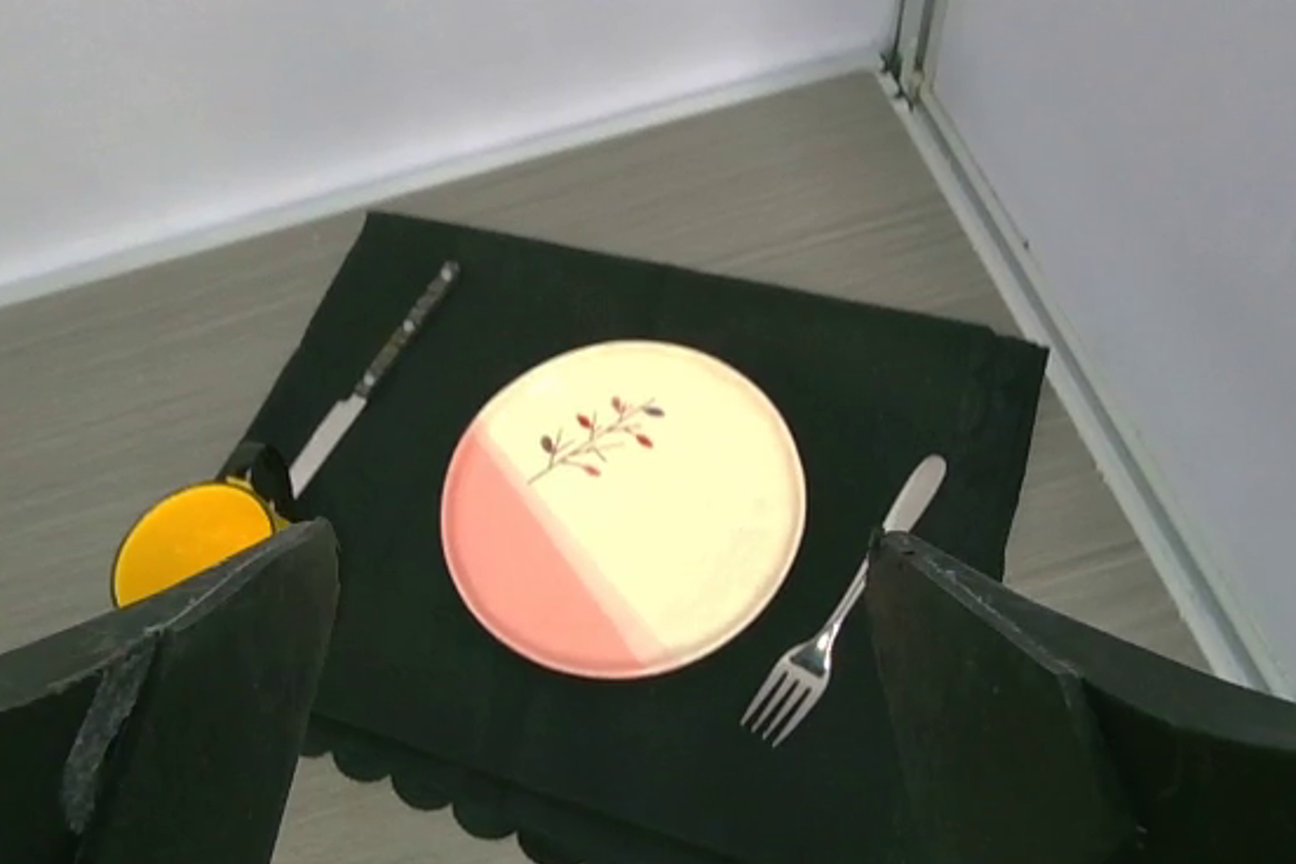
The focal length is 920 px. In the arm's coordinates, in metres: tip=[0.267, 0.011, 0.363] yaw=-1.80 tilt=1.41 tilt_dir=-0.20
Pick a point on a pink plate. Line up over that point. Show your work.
Pink plate: at (625, 489)
Where the gripper would land: (717, 835)
Error right in the picture: about -0.043 m
Error up in the picture: about 0.187 m
Picture right, in the arm's axes = (cos(yaw), sin(yaw)) = (cos(-1.80), sin(-1.80)) = (-0.227, -0.974)
Picture up, in the arm's axes = (-sin(yaw), cos(yaw)) = (0.974, -0.227)
Move = error right * picture right + error up * picture up = -0.043 * (-0.227, -0.974) + 0.187 * (0.974, -0.227) = (0.192, -0.001) m
Target = tip + move = (0.267, 0.011) + (0.192, -0.001) = (0.459, 0.010) m
Distance to move = sqrt(0.192^2 + (-0.001)^2) = 0.192 m
Lined up to begin with (within 0.02 m)? 0.192 >= 0.02, so no
